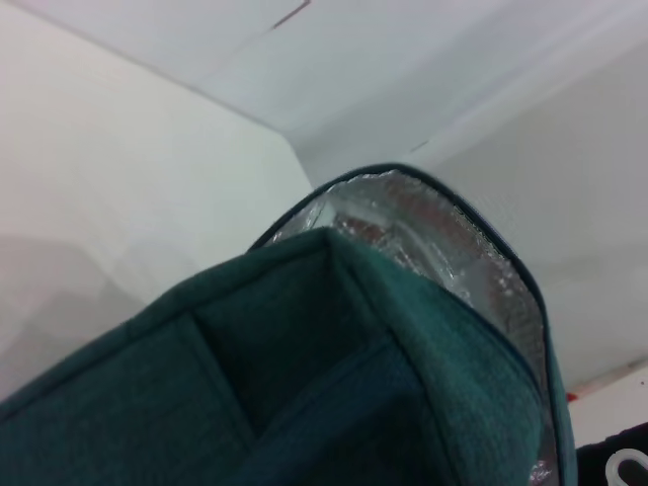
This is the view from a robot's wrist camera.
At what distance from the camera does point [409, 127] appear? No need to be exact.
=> 107cm.
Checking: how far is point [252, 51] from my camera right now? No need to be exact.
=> 60cm.
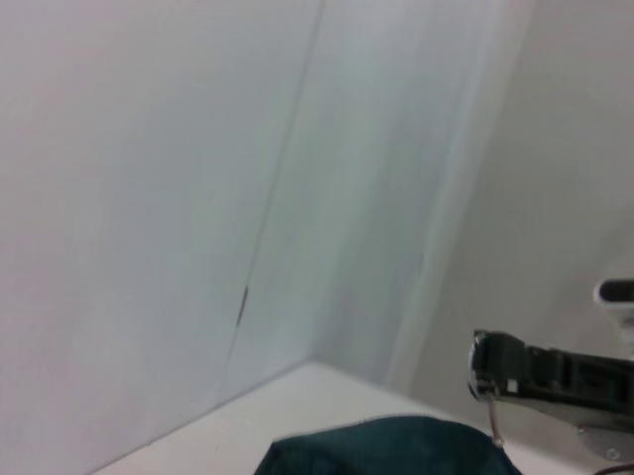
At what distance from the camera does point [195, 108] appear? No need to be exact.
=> 48cm.
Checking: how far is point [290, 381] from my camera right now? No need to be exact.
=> 81cm.
